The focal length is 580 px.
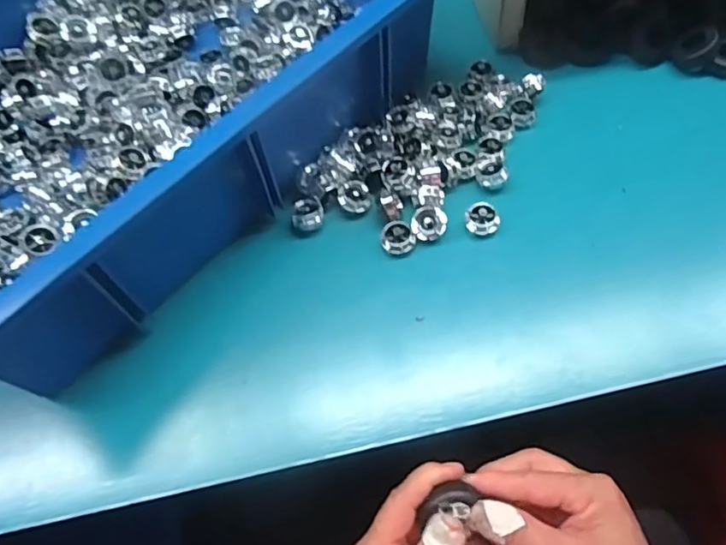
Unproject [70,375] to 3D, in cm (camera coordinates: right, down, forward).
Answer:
(-19.5, 6.9, 39.8)

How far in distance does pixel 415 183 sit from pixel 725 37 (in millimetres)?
316

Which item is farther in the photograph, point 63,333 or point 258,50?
point 258,50

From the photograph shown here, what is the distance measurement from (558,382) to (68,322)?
30.7 centimetres

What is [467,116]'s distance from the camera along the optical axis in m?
0.471

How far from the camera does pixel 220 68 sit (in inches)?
19.98

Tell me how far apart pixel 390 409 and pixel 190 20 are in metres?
0.415

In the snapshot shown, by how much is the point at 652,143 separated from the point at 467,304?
8.55 inches

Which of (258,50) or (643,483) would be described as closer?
(258,50)

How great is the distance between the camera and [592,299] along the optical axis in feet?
1.307

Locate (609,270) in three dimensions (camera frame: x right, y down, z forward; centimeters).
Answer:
(17.6, -0.2, 41.0)

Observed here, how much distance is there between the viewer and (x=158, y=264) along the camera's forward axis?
1.301 feet

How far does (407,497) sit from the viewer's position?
13.63 inches

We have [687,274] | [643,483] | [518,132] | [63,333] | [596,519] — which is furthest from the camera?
[643,483]

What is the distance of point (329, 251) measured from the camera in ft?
1.448

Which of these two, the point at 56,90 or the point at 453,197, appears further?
the point at 56,90

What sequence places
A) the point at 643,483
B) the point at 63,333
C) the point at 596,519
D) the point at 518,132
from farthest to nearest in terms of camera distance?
the point at 643,483
the point at 518,132
the point at 63,333
the point at 596,519

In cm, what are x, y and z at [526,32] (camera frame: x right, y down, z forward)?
(14.7, -21.5, 51.5)

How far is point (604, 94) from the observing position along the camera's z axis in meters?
0.497

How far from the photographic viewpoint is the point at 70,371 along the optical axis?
39.6cm

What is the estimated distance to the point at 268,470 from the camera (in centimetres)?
36.5

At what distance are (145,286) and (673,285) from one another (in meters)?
0.364

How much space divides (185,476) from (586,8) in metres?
0.491
